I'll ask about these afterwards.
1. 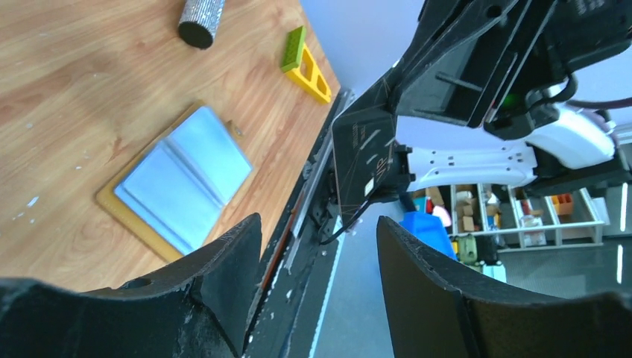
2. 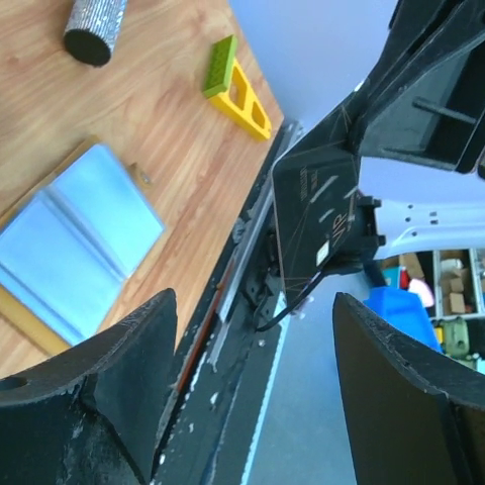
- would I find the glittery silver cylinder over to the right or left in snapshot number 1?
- Left
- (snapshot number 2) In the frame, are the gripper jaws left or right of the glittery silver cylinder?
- Right
